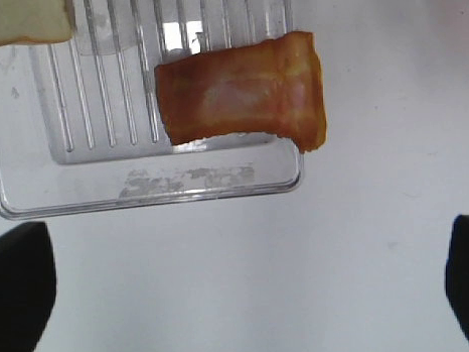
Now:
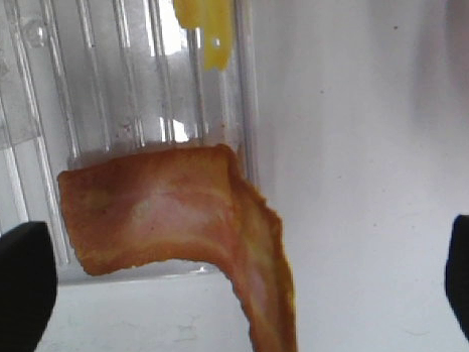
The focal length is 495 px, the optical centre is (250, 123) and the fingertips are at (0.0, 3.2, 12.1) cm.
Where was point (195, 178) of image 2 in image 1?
[248, 67]
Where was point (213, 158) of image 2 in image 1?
[261, 50]
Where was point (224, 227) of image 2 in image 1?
[270, 98]
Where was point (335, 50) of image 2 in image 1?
out of view
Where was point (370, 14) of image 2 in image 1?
out of view
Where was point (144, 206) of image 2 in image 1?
[212, 91]
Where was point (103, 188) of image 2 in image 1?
[185, 76]
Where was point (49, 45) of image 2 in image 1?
out of view
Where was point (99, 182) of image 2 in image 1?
[182, 72]
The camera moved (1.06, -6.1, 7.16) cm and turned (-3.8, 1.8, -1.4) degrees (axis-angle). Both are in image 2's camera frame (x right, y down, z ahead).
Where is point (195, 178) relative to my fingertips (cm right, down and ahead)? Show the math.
Match in image 1: (248, 67)
Lens distortion: small
With the camera's turn undone = (248, 67) rotated by (3.8, -1.8, 1.4) degrees = (234, 33)
Disparity in y = 33 - 178 = -145 px
Pixels from centre = 33 - 123 = -90 px
Depth = (focal length · move down - pixels from centre · move ahead) / disparity = (495 · (-6.1) - (-90) · 7.16) / (-145) = (-3019.5 - (-644.4)) / (-145) = -2375.1 / (-145) = 16.4 cm
Right of the camera = (x - centre x) · depth / focal length = (195 - 250) · 16.4 / 495 = -1.8 cm
Down from the camera = (y - centre y) · depth / focal length = (178 - 123) · 16.4 / 495 = 1.8 cm
From the fingertips = (right, down, depth) - fingertips = (-1.8, 1.8, 16.4) - (0.0, 3.2, 12.1) = (-1.8, -1.4, 4.3) cm
If I closed now, would that point be between the fingertips? no
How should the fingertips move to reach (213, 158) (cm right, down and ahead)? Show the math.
Match in image 1: (261, 50)
Lens distortion: small
With the camera's turn undone = (261, 50) rotated by (3.8, -1.8, 1.4) degrees = (248, 16)
Disparity in y = 16 - 158 = -142 px
Pixels from centre = 16 - 123 = -107 px
Depth = (focal length · move down - pixels from centre · move ahead) / disparity = (495 · (-6.1) - (-107) · 7.16) / (-142) = (-3019.5 - (-766.12)) / (-142) = -2253.38 / (-142) = 15.9 cm
Right of the camera = (x - centre x) · depth / focal length = (213 - 250) · 15.9 / 495 = -1.2 cm
Down from the camera = (y - centre y) · depth / focal length = (158 - 123) · 15.9 / 495 = 1.1 cm
From the fingertips = (right, down, depth) - fingertips = (-1.2, 1.1, 15.9) - (0.0, 3.2, 12.1) = (-1.2, -2.1, 3.8) cm
If I closed now, would that point be between the fingertips? no
